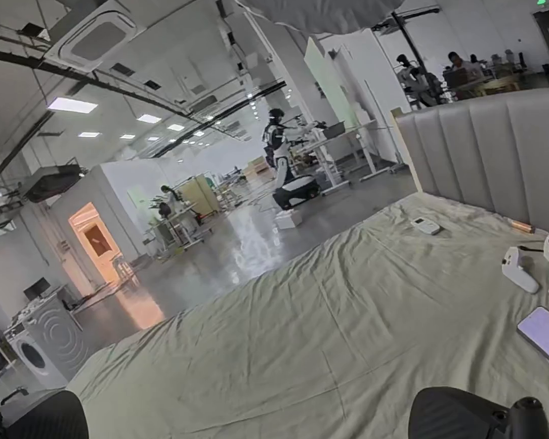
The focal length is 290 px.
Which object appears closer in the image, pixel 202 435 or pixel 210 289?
pixel 202 435

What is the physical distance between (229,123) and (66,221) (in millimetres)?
5313

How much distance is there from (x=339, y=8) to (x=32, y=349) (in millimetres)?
3540

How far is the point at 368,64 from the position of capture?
2864 millimetres

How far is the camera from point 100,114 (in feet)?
21.472

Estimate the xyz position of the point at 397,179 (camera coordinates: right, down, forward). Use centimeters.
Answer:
(149.8, -51.1, 329.4)

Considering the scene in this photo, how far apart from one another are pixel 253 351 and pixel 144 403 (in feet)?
1.270

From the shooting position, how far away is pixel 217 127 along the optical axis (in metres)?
7.517

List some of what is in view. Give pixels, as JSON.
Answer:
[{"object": "grey headboard", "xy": [539, 160]}]

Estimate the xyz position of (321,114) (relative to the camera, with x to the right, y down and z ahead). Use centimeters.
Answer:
(98.6, -220.4, 573.8)

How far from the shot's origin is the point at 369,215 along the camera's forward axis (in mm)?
2674

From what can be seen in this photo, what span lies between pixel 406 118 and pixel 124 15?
10.987ft

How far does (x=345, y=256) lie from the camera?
40.71 inches

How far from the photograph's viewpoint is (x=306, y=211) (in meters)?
3.941

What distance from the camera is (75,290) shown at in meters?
6.296

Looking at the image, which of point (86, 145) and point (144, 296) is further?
point (86, 145)

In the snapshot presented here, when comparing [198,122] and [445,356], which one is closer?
[445,356]

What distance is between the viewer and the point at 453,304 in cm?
54.8
